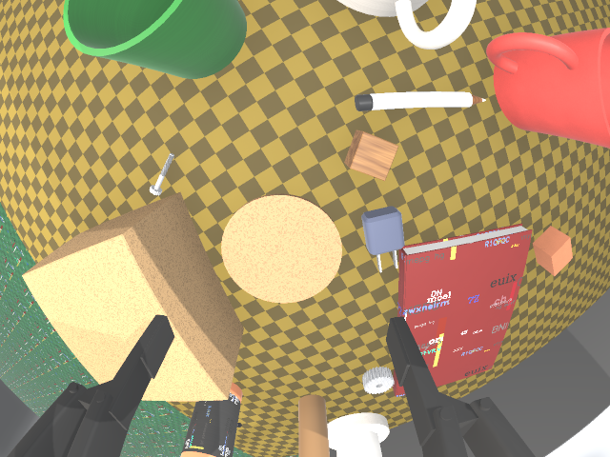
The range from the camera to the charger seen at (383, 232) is 7.3 in.
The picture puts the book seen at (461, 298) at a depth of 8.4 in.
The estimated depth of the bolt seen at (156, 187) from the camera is 7.1 in.
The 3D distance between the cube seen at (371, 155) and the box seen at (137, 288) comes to 6.0 in.
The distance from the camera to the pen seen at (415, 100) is 6.2 in.
